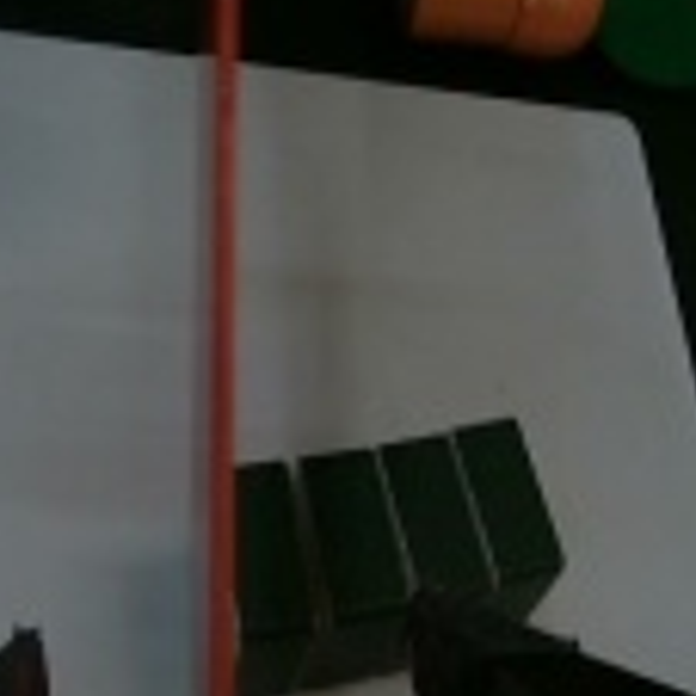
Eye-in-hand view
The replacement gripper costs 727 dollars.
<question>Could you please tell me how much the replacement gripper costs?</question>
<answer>727 dollars</answer>
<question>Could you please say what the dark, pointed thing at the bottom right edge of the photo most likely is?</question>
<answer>A gripper finger</answer>
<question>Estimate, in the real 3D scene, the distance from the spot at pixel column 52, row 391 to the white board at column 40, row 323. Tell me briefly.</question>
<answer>I get 0.022 m.</answer>
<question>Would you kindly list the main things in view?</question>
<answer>Green blocks, a thin red strip, a pale flat surface, an orange object, part of a green object and dark gripper fingers</answer>
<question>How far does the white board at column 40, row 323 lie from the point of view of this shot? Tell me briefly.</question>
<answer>I'd estimate 0.328 m.</answer>
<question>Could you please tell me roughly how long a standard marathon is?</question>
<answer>A standard marathon is about 42.2 kilometres long.</answer>
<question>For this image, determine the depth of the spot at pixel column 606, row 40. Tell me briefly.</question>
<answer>0.464 m, roughly.</answer>
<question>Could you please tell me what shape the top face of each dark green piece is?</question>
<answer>The top face of each dark green piece is roughly rectangular.</answer>
